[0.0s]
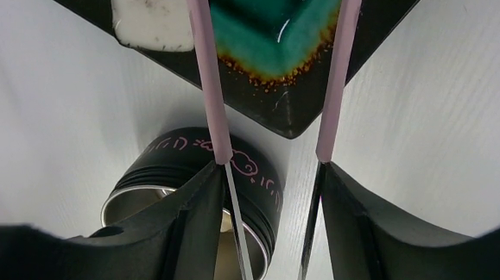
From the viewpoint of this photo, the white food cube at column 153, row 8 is 6.3 inches away.
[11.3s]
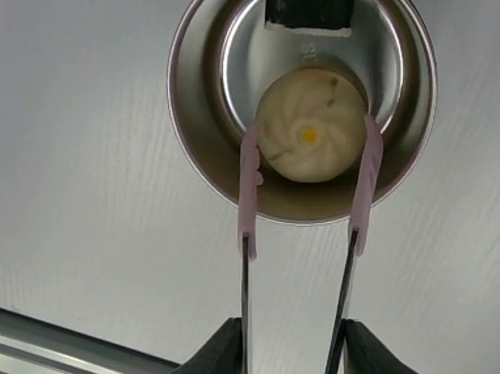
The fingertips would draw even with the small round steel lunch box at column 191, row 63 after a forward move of 5.7 inches.
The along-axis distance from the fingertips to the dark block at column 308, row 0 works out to 5.8 inches.
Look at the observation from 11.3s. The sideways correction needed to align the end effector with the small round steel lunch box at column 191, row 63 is 1.9 inches left.
